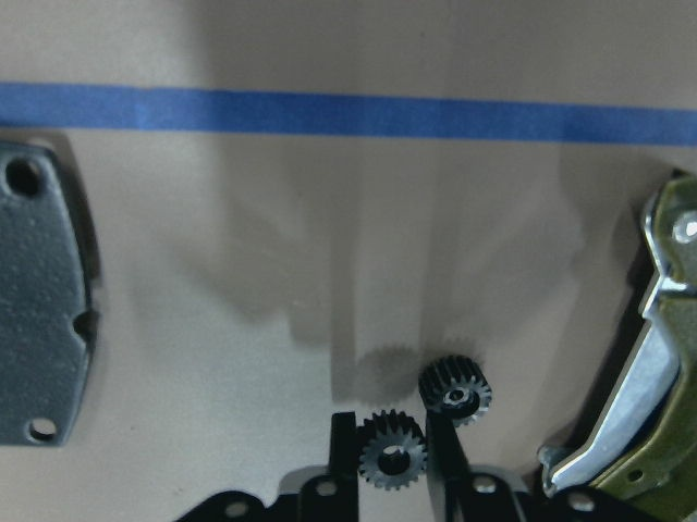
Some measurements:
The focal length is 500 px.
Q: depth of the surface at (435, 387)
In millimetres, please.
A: approximately 159 millimetres
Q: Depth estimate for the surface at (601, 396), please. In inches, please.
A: approximately 7.2 inches
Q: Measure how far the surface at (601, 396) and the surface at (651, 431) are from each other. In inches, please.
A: approximately 0.7 inches
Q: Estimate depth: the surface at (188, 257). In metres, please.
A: approximately 0.136 metres
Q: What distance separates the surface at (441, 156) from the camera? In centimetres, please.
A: approximately 13.3 centimetres
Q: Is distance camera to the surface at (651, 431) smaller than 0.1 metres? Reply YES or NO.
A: NO
